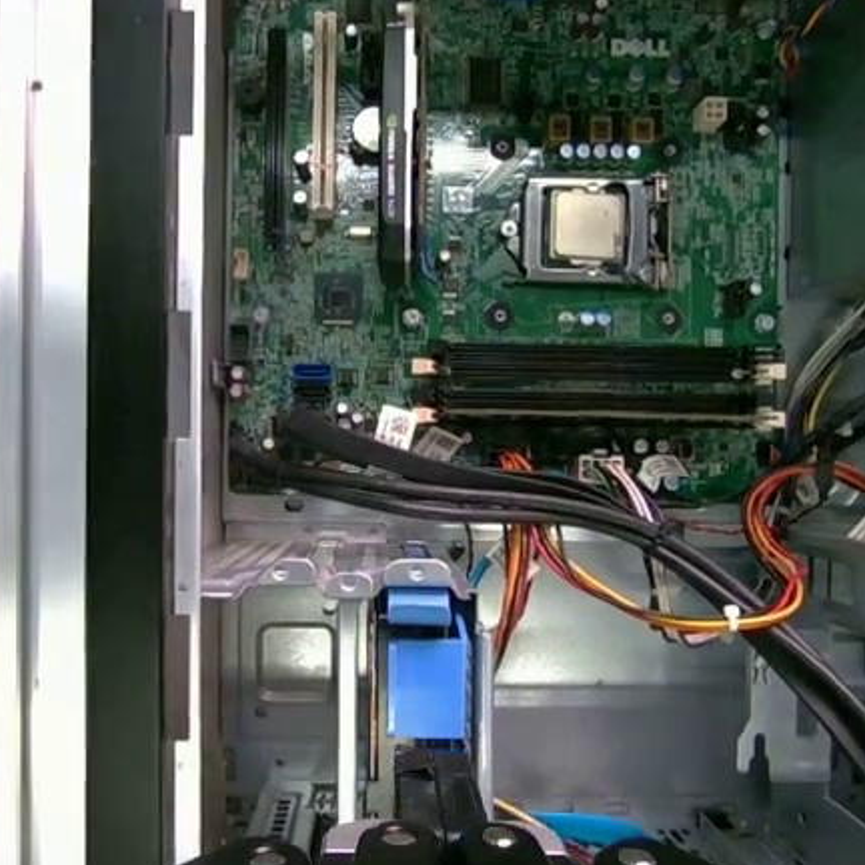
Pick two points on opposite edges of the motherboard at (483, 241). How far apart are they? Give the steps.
Real span ≈ 24.5 cm
Edge pixels: (229, 241), (777, 241)
Span in pixels = 777 − 229 = 548 px
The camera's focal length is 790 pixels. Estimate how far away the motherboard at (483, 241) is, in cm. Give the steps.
Distance = focal length × real span / span in pixels = 790 × 24.5 / 548 = 35.3 cm
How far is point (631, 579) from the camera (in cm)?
36.9
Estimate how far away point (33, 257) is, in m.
0.366
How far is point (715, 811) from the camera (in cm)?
36.8
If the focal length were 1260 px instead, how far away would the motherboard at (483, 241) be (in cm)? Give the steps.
Distance = focal length × real span / span in pixels = 1260 × 24.5 / 548 = 56.3 cm
